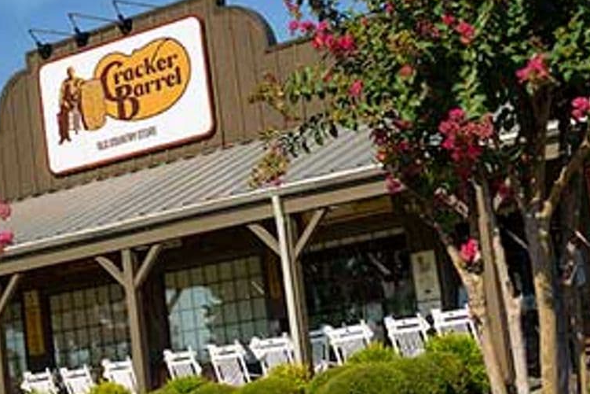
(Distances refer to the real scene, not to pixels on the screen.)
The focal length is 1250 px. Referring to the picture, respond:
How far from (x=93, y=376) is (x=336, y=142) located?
6.83m

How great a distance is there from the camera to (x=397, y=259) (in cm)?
1792

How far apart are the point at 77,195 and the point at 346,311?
588 cm

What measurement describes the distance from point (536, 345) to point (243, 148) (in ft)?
20.0

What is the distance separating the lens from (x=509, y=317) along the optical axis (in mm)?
5677

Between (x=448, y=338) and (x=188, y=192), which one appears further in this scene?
(x=188, y=192)

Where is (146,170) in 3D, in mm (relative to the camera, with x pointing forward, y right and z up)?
(21559, -2558, 460)

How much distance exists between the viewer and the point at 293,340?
51.5 feet

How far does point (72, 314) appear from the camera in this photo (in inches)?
869

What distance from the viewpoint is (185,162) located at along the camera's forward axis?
20.8 meters

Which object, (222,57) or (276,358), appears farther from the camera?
(222,57)

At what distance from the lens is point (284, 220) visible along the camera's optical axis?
15.5 metres

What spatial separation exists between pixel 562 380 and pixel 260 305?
1388cm

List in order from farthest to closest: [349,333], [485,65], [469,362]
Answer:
[349,333]
[469,362]
[485,65]

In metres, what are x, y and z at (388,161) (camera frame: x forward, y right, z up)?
(5.91, 0.44, 0.17)

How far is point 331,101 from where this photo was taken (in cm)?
603

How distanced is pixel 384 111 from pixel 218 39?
1522 cm

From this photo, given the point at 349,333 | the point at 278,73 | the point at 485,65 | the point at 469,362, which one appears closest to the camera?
the point at 485,65

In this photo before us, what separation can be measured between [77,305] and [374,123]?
1698cm

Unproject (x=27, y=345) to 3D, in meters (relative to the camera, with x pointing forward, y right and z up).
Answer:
(22.71, -4.86, -2.69)

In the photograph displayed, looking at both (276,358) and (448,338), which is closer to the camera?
(448,338)

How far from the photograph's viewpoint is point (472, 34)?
5137 mm

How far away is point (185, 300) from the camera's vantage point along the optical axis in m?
20.4
